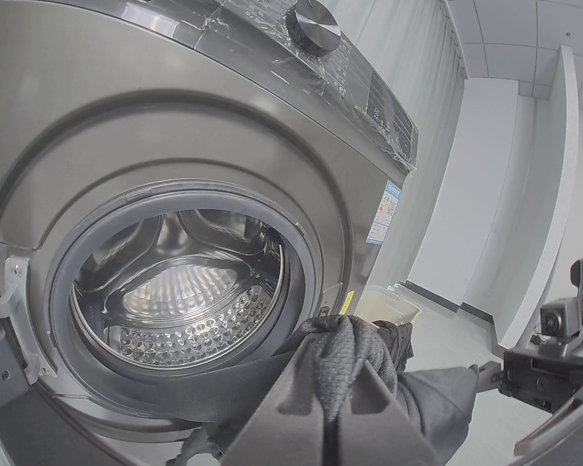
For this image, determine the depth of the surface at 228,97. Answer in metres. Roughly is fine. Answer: Around 0.15 metres
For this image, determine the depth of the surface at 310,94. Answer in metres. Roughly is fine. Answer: Around 0.19 metres
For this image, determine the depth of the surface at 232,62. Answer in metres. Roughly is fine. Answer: Around 0.14 metres
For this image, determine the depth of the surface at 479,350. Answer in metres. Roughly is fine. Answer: Around 1.12 metres
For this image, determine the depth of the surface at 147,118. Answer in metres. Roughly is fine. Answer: Around 0.13 metres
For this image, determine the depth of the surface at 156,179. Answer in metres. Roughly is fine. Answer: Around 0.16 metres
